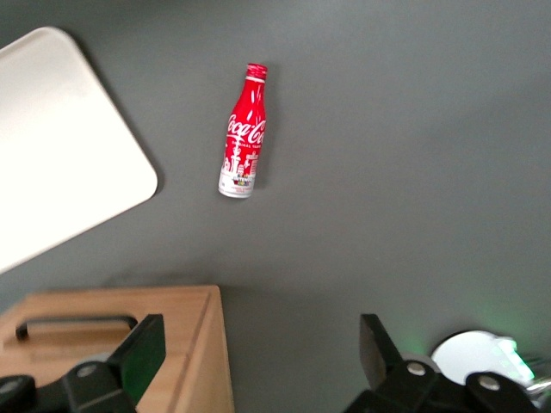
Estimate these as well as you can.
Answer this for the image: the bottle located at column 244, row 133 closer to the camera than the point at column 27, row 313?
yes
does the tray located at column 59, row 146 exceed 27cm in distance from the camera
yes
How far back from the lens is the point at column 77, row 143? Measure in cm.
49.4cm
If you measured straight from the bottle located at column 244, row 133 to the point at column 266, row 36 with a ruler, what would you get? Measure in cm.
14.2cm
